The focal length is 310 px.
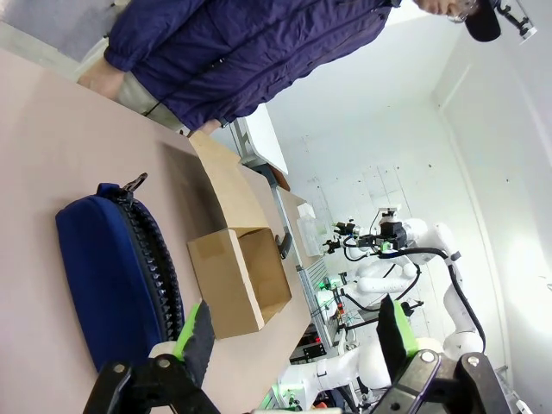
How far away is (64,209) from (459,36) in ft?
9.698

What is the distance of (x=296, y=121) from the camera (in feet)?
10.178

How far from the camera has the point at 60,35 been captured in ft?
3.856

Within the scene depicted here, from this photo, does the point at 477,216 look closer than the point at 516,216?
No

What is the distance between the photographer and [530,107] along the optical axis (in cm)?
162.2

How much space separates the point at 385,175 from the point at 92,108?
3.420m

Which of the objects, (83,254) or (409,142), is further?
(409,142)

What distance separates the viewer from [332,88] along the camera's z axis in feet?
8.524

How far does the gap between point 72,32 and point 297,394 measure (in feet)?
6.692

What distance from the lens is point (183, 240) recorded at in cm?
53.7

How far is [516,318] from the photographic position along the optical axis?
2.643 meters

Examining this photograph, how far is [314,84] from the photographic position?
2452mm

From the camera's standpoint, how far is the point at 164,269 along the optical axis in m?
0.318

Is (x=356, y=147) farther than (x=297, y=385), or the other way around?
(x=356, y=147)

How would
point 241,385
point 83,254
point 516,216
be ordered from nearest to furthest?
point 83,254, point 241,385, point 516,216

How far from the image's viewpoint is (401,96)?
310.8 centimetres

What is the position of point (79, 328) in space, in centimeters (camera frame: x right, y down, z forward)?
(-21.0, 12.4, 27.2)

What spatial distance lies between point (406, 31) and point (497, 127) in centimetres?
116.5

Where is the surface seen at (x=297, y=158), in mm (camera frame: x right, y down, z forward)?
(251, -639, 3702)

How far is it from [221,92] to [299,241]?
61.83 inches

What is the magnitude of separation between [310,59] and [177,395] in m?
0.714

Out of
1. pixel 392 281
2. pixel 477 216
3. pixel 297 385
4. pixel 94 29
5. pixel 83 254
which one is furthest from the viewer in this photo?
pixel 477 216

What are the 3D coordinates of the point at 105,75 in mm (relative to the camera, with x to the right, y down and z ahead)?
(-344, -275, 525)
